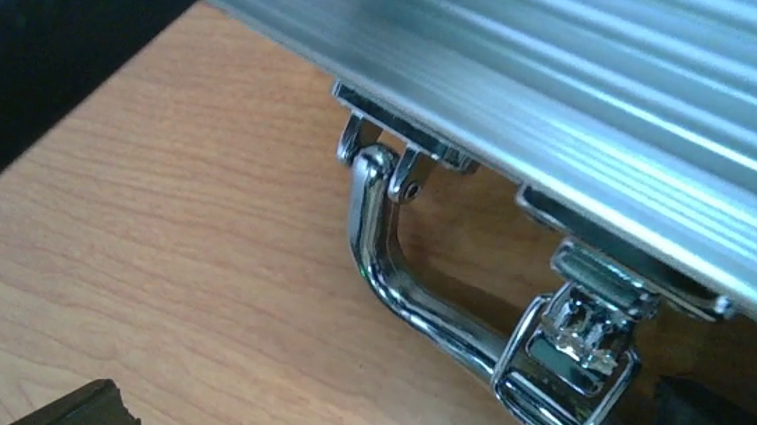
Robot, how far forward along the gripper's axis is the metal handle located at (464, 337) from your fingertips?
Answer:
2.3 cm.
The gripper must shift which way to line up with the metal handle located at (464, 337), left or right?
Answer:
Right.
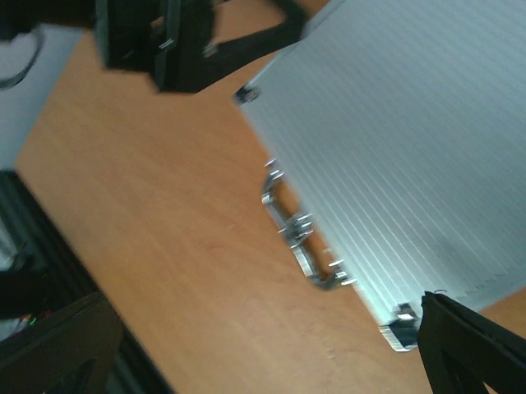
Robot, how far forward along the gripper's axis is the metal handle located at (294, 227) from your fingertips?
Answer:
15.9 cm.
The gripper must shift which way to line up with the metal handle located at (294, 227), left or right?
Answer:
Right.
